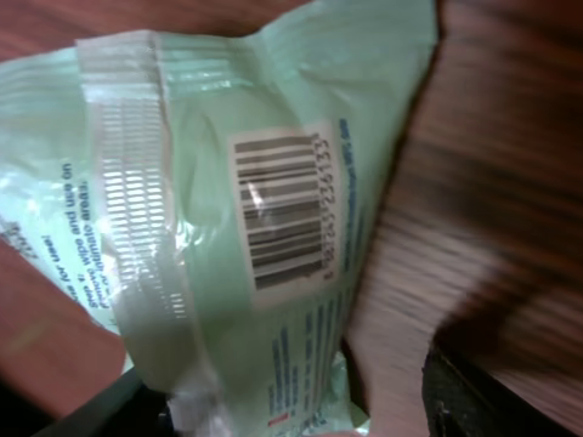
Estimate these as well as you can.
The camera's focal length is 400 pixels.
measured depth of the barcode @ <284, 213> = 6 centimetres
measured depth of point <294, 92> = 6 centimetres
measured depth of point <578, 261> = 7 centimetres
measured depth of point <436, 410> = 9 centimetres
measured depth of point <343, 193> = 6 centimetres
